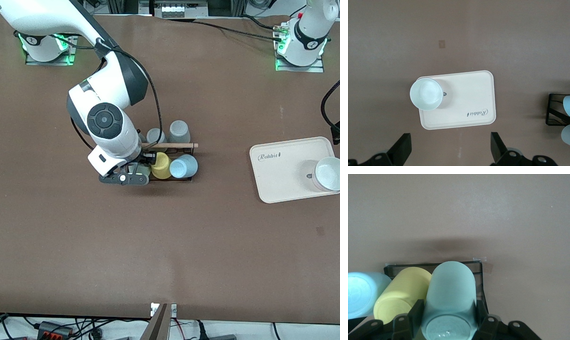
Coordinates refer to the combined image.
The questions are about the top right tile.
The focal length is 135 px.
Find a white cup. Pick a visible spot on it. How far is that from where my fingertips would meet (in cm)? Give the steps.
Where the fingertips would meet: at (451, 135), depth ≈ 16.4 cm
White cup: at (426, 93), depth ≈ 52.2 cm
Forward = object depth - fingertip depth = 52.2 - 16.4 = 35.8 cm
Right of the fingertips ≈ -11.8 cm
Down from the fingertips ≈ -2.6 cm
Straight-line distance = √(forward² + right² + down²) = √(35.8² + (-11.8)² + (-2.6)²) = 37.8 cm
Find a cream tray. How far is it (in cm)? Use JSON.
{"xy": [466, 93], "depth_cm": 53.6}
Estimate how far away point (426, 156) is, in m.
0.579
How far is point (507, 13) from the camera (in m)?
0.493
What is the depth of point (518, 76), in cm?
52.5
